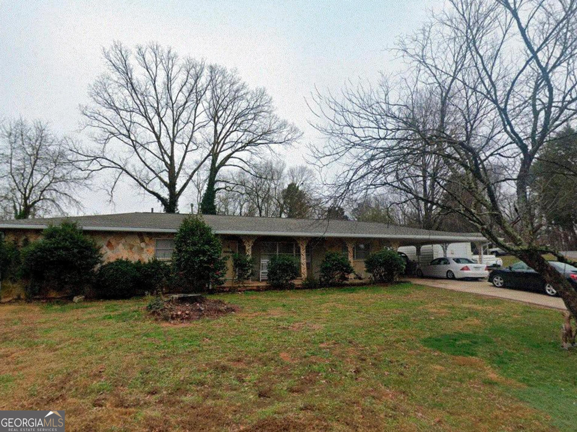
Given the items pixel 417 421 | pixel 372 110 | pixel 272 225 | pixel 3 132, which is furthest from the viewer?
pixel 3 132

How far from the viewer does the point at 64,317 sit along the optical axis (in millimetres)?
7621

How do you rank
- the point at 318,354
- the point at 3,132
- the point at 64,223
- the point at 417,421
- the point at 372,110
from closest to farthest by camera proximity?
the point at 417,421, the point at 318,354, the point at 372,110, the point at 64,223, the point at 3,132

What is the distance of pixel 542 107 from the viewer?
5.55 m

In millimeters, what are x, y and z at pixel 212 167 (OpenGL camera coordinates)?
(-6591, 4233, -26797)

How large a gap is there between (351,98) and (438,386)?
4742 millimetres

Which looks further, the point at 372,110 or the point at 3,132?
the point at 3,132

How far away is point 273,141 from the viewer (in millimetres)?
26859

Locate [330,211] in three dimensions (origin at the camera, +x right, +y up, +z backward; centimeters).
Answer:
(83, 9, -609)

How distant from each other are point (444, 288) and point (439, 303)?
3.94m

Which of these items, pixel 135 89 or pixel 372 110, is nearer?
pixel 372 110

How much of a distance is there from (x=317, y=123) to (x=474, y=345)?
4.88m

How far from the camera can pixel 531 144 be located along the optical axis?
5957mm

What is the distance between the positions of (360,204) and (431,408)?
13.5 feet

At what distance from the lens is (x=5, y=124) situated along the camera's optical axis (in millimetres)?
22875

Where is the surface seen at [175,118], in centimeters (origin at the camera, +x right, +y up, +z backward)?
(-990, 851, -2684)

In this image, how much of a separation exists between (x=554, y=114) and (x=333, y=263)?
9348 mm

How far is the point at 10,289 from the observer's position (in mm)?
10078

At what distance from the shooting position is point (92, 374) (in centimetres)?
398

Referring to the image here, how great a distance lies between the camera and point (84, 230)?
34.8 feet

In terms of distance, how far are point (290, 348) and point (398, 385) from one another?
1.87m

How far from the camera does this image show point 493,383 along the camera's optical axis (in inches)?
152

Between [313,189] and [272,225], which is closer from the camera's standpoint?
[313,189]
